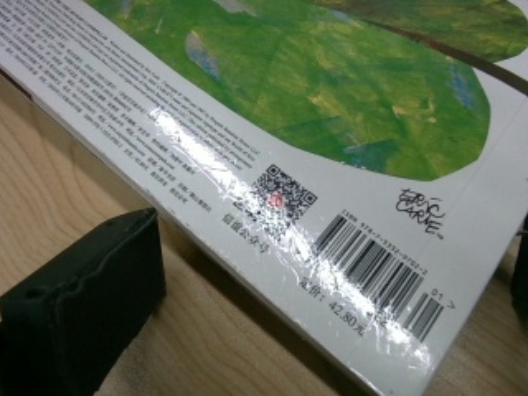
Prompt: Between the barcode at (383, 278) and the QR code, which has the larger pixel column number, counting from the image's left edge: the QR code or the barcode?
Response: the barcode

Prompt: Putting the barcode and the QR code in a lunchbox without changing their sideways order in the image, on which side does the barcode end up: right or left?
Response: right

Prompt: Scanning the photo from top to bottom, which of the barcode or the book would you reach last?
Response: the barcode

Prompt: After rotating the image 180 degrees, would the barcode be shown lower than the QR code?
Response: no

